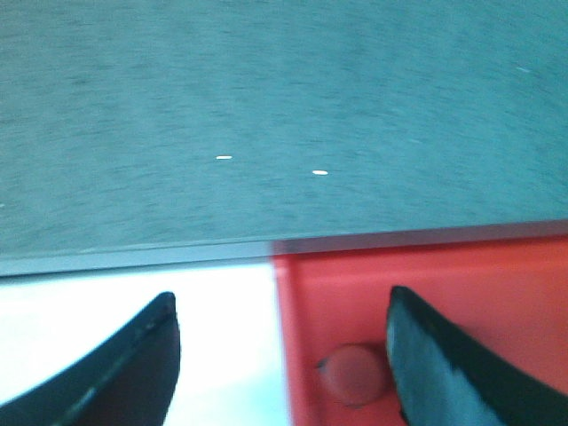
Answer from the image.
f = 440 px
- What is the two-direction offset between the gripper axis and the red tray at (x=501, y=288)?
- right: 7.2 inches; down: 5.1 inches
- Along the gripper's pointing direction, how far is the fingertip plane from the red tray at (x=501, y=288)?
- 9.0 inches
